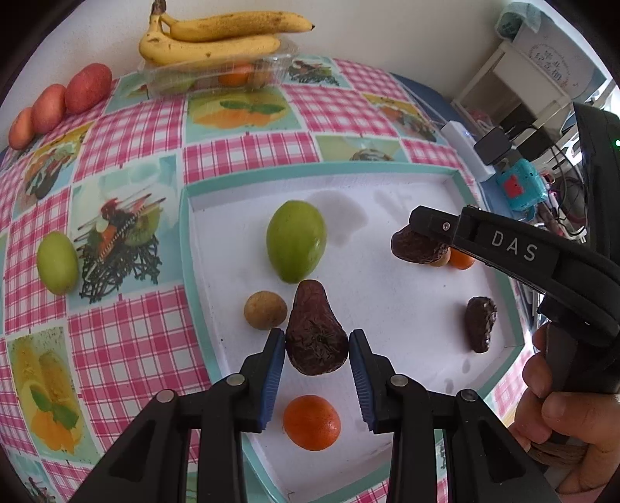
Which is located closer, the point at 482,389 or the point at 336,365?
the point at 336,365

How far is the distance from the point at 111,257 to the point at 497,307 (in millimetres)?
380

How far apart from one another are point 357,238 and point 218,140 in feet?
0.490

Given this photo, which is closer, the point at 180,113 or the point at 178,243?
the point at 178,243

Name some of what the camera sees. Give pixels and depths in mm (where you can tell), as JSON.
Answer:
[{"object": "wrinkled brown date", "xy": [316, 341], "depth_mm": 112}, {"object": "clear plastic box", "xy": [217, 76]}, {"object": "small orange", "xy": [312, 423], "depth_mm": 109}, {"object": "green fruit", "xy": [295, 240], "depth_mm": 138}, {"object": "pink checked tablecloth", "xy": [128, 341], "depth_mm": 118}]

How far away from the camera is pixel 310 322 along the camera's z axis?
0.382 ft

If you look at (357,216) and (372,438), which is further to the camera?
(357,216)

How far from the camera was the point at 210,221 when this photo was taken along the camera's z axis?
156mm

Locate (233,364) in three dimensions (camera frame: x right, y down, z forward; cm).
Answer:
(-5.0, 5.7, 13.4)

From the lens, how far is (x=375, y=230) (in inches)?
7.64

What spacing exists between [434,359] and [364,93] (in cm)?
36.2

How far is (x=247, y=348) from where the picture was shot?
0.456 ft

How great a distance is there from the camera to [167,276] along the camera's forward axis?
0.457 feet

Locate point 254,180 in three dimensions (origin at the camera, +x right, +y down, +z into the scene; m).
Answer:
(-0.042, -0.064, 0.153)

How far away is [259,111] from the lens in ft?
0.651

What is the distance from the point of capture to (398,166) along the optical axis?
196 mm

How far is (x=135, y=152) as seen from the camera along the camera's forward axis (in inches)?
5.81

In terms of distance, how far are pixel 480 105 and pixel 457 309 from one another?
0.619m
